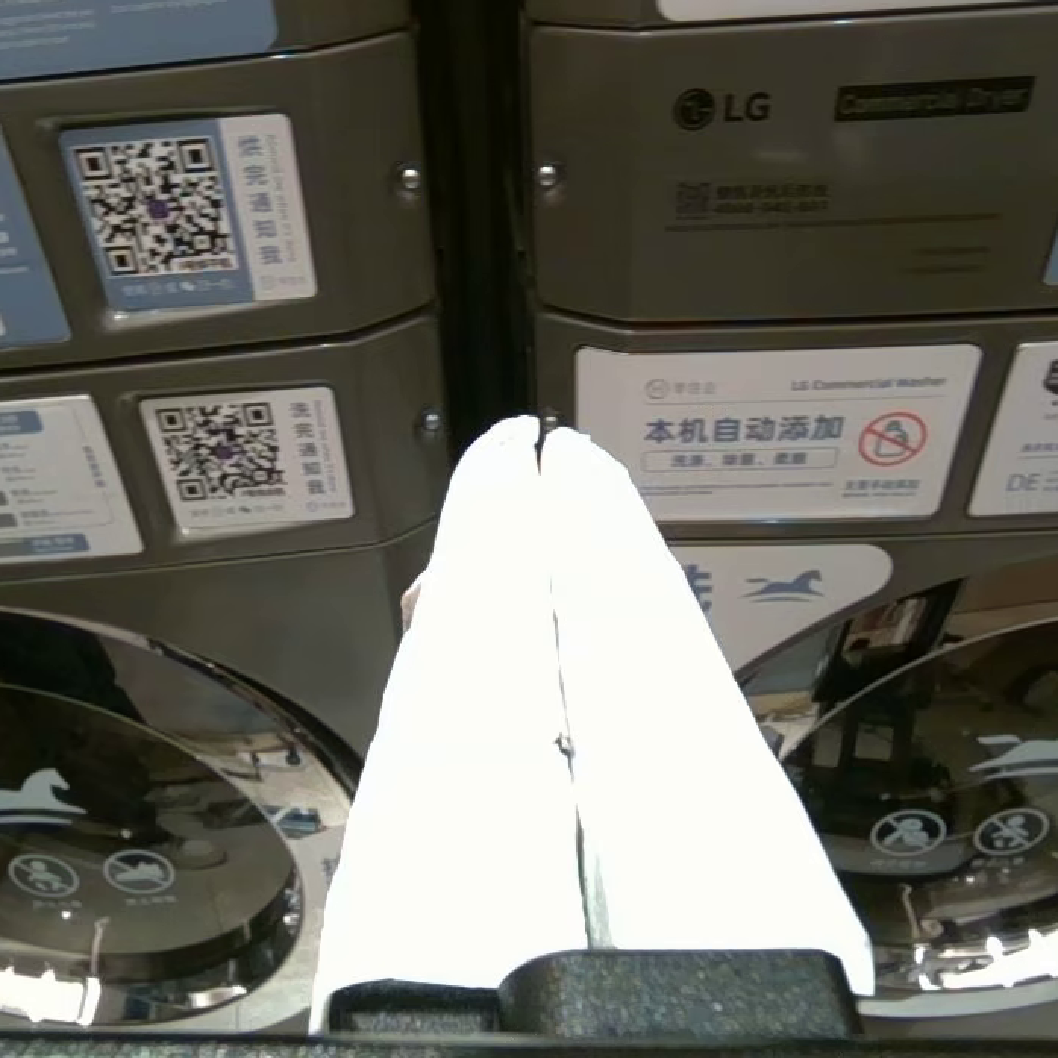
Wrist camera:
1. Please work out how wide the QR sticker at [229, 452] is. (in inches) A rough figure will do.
Side to side, the width of the QR sticker at [229, 452] is about 4in.
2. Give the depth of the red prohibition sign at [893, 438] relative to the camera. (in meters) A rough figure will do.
The camera is separated from the red prohibition sign at [893, 438] by 0.52m.
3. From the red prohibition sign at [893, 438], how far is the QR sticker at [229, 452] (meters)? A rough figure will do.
In the real scene, the red prohibition sign at [893, 438] and the QR sticker at [229, 452] are separated by 0.35m, point to point.
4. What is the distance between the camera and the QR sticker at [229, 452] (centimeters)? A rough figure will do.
The QR sticker at [229, 452] is at a depth of 55cm.
